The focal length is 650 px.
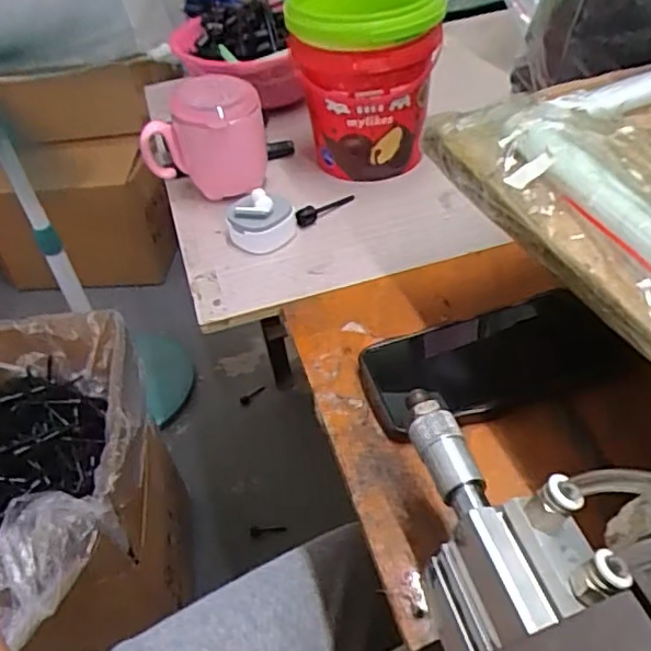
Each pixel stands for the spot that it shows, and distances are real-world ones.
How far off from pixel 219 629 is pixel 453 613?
0.263 m

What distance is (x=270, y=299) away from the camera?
0.512 meters

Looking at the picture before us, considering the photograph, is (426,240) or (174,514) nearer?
(426,240)

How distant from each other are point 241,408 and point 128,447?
0.634 metres

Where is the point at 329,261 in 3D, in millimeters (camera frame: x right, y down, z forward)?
(3, -53, 539)

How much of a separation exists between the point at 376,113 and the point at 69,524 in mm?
506

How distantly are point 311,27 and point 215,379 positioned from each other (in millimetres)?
1004

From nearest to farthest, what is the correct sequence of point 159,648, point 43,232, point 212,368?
point 159,648
point 43,232
point 212,368

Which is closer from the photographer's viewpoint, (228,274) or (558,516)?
(558,516)

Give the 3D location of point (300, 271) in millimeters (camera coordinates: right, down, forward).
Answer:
(-20, -45, 537)

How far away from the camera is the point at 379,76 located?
544 millimetres

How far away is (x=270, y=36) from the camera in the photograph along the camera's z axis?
0.701 meters

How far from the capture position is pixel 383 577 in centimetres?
34.1

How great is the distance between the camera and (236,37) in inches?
27.93

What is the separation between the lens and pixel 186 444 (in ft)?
4.318

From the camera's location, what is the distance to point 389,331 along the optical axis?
463 millimetres

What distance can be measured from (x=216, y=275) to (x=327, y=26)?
22.2 cm

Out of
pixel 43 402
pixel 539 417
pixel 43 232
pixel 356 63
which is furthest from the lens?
pixel 43 232

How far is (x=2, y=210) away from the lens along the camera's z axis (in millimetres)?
1631

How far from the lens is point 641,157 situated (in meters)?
0.336

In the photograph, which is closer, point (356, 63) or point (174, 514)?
point (356, 63)

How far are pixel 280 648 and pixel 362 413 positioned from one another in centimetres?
18.9

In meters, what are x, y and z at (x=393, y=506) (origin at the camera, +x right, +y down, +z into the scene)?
(0.038, 0.102, 0.366)
